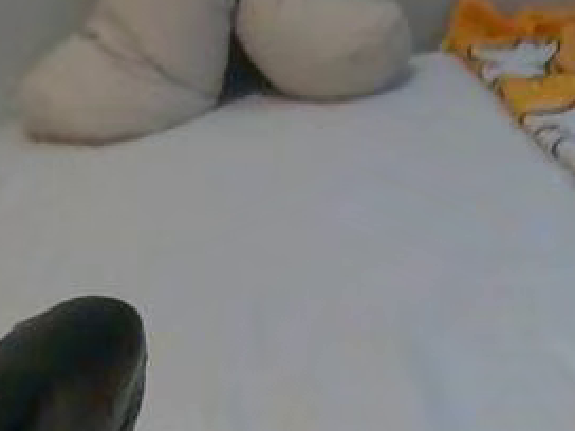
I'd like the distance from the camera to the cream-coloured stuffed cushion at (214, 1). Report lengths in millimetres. 1071
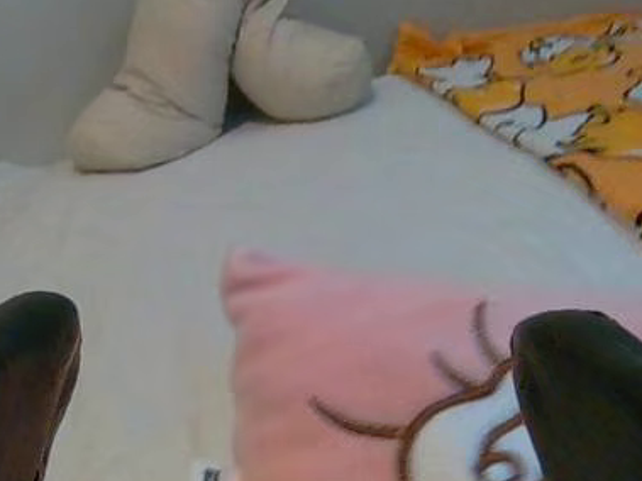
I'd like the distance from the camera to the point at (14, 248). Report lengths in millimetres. 834
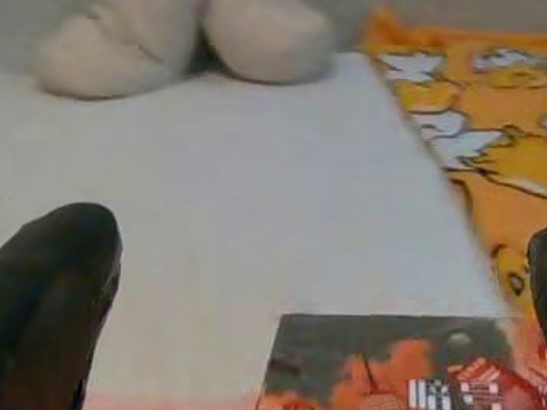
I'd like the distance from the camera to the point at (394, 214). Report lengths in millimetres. 667
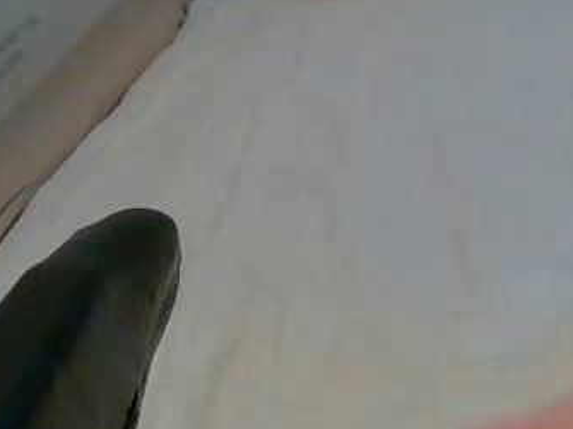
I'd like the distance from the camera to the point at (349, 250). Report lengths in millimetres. 491
